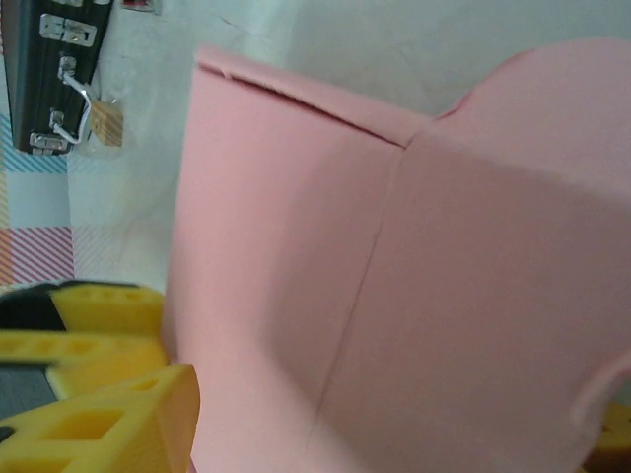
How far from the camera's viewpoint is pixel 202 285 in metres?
0.138

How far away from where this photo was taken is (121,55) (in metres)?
0.336

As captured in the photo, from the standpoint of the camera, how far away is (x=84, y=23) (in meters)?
0.345

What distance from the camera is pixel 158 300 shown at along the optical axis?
0.623 ft

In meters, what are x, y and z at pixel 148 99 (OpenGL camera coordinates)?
(-0.123, 0.105, -0.290)

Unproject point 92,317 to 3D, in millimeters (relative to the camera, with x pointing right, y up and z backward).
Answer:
(-104, -38, -183)

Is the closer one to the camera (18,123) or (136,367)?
(136,367)

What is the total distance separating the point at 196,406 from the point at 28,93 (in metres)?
0.457

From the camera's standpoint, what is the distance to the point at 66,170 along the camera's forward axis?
2.076 ft

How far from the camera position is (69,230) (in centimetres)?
63.5

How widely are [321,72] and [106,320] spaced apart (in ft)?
0.488

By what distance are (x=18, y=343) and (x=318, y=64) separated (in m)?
0.150

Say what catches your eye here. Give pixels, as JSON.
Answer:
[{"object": "paper box", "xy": [395, 296]}]

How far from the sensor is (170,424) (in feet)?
0.253

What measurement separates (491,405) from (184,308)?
116mm

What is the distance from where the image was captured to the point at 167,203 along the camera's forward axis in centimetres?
27.3

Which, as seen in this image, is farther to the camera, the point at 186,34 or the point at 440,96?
the point at 186,34
